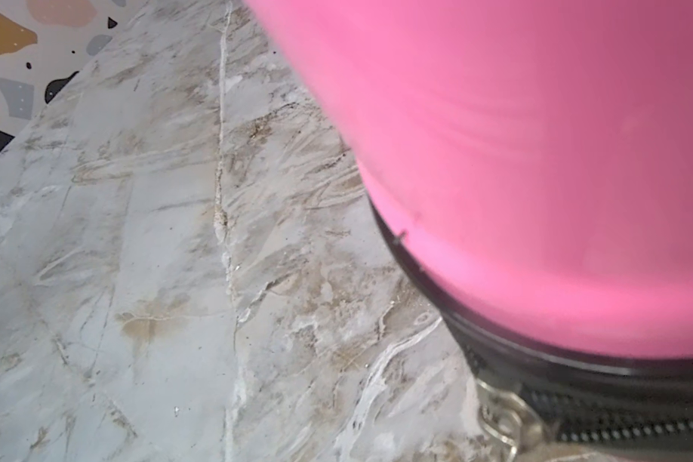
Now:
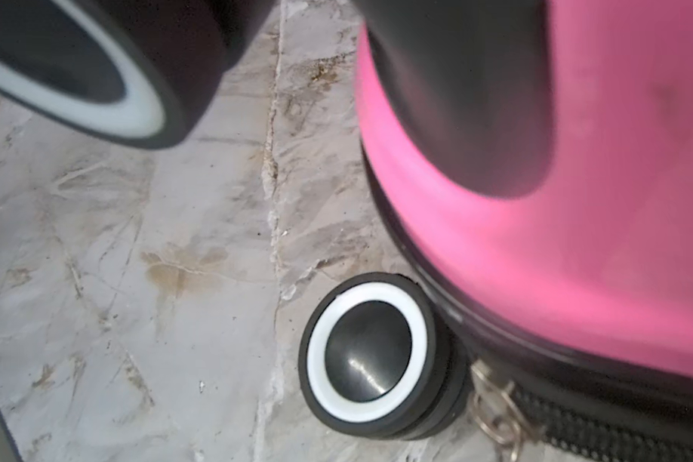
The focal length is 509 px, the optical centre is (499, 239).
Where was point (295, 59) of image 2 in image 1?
[235, 124]
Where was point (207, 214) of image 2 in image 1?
[170, 268]
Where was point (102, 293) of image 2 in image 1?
[85, 356]
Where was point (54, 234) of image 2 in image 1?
[40, 318]
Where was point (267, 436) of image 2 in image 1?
[235, 437]
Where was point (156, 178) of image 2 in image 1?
[124, 250]
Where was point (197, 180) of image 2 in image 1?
[159, 243]
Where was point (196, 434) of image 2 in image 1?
[175, 451]
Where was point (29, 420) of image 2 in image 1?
out of view
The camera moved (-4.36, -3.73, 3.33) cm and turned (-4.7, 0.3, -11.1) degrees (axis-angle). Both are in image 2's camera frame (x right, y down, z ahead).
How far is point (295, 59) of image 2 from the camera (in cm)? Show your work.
Same point in image 1: (235, 124)
Lens distortion: small, but non-square pixels can throw off triangulation
Depth by eye ≈ 35.0 cm
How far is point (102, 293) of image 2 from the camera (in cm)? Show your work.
Same point in image 1: (85, 356)
Lens distortion: small, but non-square pixels can throw off triangulation
Depth by eye ≈ 28.6 cm
